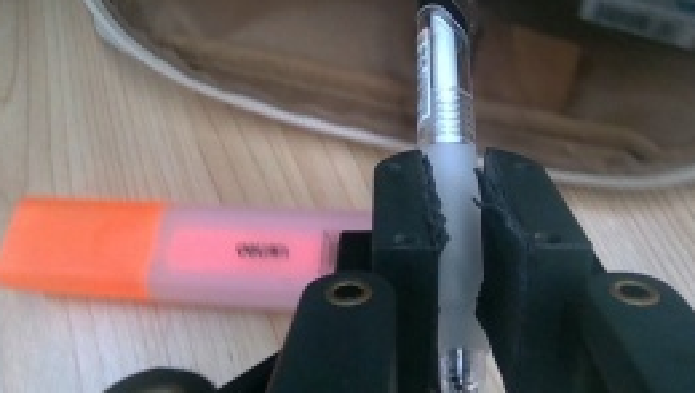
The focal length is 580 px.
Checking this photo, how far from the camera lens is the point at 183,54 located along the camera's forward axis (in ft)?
0.604

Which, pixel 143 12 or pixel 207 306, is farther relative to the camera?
pixel 143 12

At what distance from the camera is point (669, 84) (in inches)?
5.82

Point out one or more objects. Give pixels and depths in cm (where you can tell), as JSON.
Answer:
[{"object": "orange highlighter", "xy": [172, 252], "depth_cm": 14.4}, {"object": "clear pen", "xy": [442, 78]}]

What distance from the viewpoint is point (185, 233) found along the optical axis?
0.479 ft

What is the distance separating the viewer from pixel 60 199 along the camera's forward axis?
15.8cm

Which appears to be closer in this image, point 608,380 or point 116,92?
point 608,380

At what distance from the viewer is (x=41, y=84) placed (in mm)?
192

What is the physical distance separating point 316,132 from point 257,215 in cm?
3.5

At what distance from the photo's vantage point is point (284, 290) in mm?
138

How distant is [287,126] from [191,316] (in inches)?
2.28

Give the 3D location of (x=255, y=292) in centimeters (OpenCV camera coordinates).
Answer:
(-2.1, 2.2, 14.0)

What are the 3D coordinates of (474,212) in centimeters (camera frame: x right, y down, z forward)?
(2.0, 0.2, 8.9)

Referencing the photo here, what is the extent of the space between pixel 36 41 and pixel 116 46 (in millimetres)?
30

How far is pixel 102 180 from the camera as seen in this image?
175mm

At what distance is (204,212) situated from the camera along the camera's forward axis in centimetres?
14.9

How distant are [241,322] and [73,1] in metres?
0.131

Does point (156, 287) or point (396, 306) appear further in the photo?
point (156, 287)
